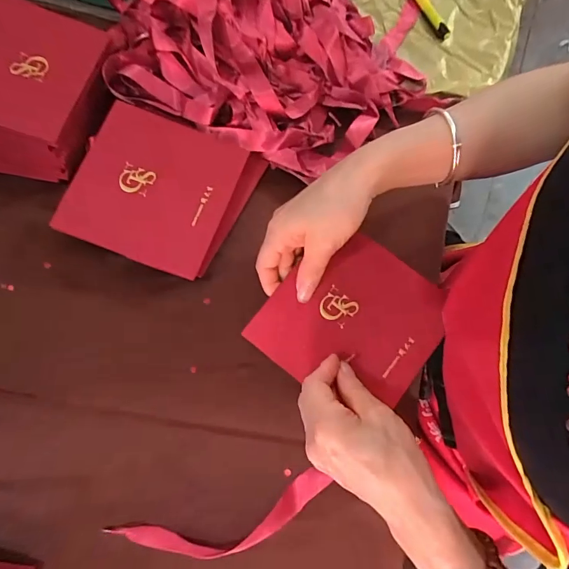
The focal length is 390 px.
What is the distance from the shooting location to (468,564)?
0.741 feet

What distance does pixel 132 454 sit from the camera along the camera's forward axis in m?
0.33

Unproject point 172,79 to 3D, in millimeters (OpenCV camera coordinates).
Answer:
(-114, -209, 400)

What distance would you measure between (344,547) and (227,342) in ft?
0.62

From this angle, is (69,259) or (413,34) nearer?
(69,259)

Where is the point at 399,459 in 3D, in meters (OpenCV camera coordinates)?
(0.072, 0.109, 0.244)

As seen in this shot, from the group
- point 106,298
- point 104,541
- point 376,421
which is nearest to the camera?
point 376,421

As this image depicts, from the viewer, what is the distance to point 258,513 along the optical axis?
0.31 m

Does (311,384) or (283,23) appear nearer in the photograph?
(311,384)

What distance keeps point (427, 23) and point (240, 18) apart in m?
0.22

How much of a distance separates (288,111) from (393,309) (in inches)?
8.82

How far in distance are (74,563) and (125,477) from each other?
6.7 centimetres

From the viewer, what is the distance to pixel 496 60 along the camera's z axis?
0.45 metres

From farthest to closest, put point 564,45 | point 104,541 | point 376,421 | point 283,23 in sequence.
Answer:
point 564,45
point 283,23
point 104,541
point 376,421

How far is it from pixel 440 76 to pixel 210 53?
0.25 meters

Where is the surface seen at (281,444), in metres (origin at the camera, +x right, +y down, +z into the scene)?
(-0.002, 0.136, 0.332)

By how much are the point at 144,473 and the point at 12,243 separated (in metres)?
0.25

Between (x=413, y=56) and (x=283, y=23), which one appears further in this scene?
(x=413, y=56)

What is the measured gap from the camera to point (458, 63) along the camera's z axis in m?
0.44

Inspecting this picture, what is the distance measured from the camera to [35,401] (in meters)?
0.34

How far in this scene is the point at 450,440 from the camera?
0.33m

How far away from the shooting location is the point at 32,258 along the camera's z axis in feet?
1.23

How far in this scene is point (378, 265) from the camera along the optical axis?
34.0 cm
